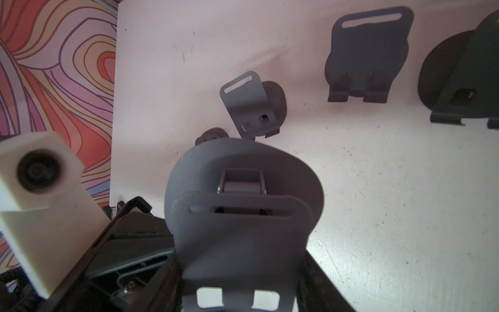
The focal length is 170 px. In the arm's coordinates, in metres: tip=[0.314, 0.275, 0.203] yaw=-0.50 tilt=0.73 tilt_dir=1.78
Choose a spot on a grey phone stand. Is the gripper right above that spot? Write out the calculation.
Grey phone stand: pixel (243, 229)
Where the gripper would land: (242, 255)
Error right in the image ≈ 0.011 m
Error up in the image ≈ 0.020 m
Image right, in the arm's axes = (cos(yaw), sin(yaw)) = (cos(-0.50), sin(-0.50)) = (0.878, -0.479)
Image up, in the arm's axes = (-sin(yaw), cos(yaw)) = (0.479, 0.878)
Move = error right × image right + error up × image up = 0.011 × (0.878, -0.479) + 0.020 × (0.479, 0.878) = (0.019, 0.012) m
New position = tip + move = (0.314, 0.275) + (0.019, 0.012) = (0.333, 0.287) m
Distance to move = √(0.019² + 0.012²) = 0.022 m
Lined up (within 0.02 m)? 0.022 ≥ 0.02, so no
